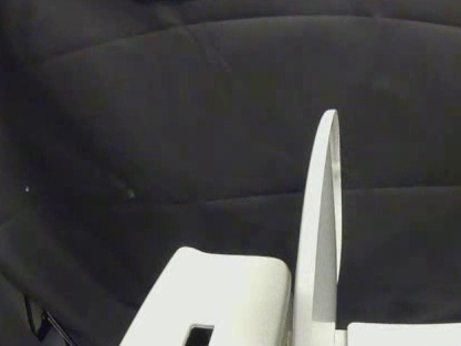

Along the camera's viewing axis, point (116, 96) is 68.0 centimetres out.
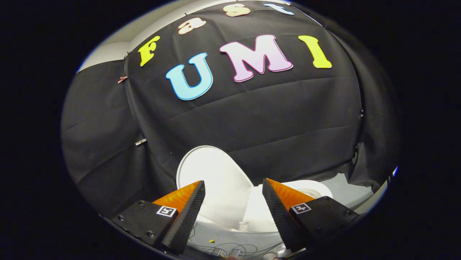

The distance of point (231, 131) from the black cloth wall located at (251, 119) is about 15.8 centimetres.
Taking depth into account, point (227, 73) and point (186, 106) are 35.9 centimetres apart.
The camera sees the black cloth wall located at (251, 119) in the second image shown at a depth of 71.1 centimetres.
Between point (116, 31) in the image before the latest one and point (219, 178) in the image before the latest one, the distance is 40.6 centimetres.
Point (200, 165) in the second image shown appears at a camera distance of 40.6 centimetres.
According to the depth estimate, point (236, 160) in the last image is 85.7 centimetres from the camera.
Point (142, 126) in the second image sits 80.4 centimetres from the camera.
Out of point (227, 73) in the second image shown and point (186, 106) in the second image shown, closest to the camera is point (227, 73) in the second image shown.
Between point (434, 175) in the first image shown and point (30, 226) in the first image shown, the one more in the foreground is point (434, 175) in the first image shown.
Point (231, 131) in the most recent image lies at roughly 76.3 centimetres from the camera.
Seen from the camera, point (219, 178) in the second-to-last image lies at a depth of 72.6 centimetres.
